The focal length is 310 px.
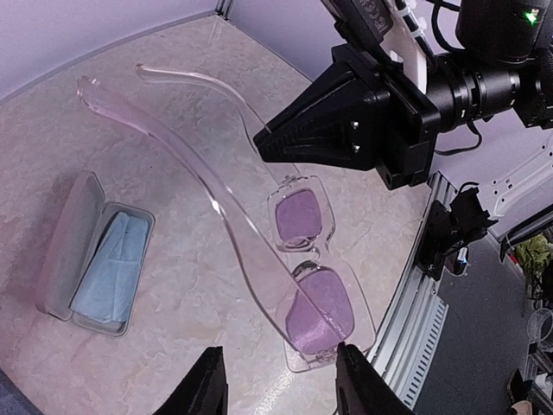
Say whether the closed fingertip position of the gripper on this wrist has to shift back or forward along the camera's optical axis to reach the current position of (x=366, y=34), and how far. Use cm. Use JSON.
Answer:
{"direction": "forward", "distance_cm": 3.8}

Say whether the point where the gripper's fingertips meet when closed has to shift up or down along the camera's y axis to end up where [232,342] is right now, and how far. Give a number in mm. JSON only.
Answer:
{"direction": "down", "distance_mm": 113}

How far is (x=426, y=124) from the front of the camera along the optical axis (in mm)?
147

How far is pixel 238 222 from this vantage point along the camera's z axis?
1.402 ft

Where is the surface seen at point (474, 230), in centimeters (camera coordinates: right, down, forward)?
(35.3, 4.0, 46.8)

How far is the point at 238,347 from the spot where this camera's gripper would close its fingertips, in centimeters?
28.2

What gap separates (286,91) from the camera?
2.032 feet

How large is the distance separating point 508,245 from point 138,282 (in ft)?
2.875

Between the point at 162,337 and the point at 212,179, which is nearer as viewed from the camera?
the point at 162,337

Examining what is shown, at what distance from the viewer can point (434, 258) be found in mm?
539

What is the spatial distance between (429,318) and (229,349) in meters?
0.359

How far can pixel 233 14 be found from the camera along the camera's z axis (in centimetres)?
72.7

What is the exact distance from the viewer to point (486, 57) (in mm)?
150

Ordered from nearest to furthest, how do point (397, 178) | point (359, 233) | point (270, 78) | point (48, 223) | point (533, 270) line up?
point (397, 178) < point (48, 223) < point (359, 233) < point (270, 78) < point (533, 270)

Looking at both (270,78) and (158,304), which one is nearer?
(158,304)

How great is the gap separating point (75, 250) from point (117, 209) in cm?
9.3

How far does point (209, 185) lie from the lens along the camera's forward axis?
1.435ft

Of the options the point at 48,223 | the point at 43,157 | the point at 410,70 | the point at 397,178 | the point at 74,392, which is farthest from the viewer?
the point at 43,157

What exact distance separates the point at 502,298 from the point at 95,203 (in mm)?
852

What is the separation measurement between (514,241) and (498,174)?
0.673 ft

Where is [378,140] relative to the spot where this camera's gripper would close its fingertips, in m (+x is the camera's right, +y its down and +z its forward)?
(0.062, -0.094, 0.090)

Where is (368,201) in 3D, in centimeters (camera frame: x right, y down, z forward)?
(17.0, -1.3, 55.5)

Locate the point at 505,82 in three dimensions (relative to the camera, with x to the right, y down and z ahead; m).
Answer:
(0.164, -0.090, 0.164)

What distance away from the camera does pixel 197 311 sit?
0.348 meters

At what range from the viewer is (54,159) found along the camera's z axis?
35.4 cm

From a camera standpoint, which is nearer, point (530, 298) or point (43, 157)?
point (43, 157)

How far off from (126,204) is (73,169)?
0.324 feet
